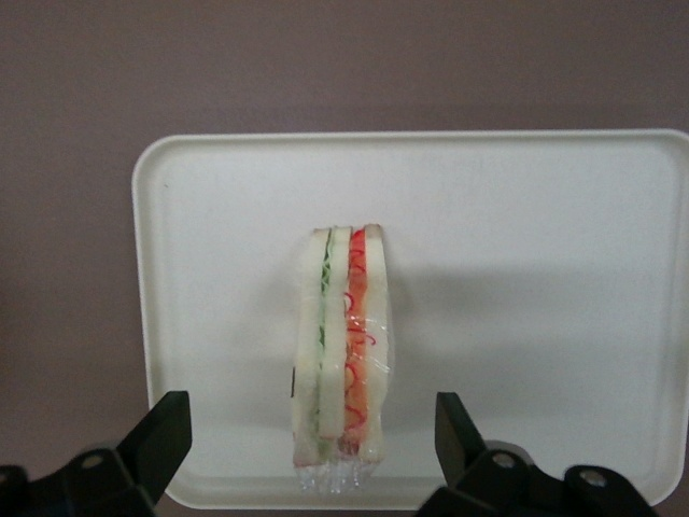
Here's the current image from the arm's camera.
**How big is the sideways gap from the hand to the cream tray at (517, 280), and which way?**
right 0.128m

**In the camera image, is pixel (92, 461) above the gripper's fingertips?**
no

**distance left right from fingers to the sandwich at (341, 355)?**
right 0.010m

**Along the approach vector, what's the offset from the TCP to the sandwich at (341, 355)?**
0.047m

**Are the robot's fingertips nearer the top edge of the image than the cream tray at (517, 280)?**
no

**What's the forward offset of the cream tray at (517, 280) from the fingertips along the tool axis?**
0.124m

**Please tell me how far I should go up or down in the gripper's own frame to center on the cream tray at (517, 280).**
up 0.021m

